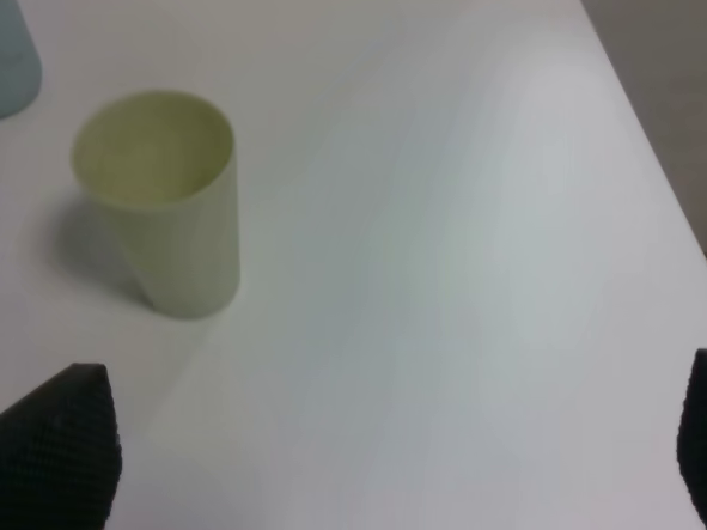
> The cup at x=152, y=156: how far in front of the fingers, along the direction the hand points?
about 24.9cm
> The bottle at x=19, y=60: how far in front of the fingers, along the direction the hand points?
about 37.0cm
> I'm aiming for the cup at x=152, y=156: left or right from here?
left
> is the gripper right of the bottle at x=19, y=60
yes
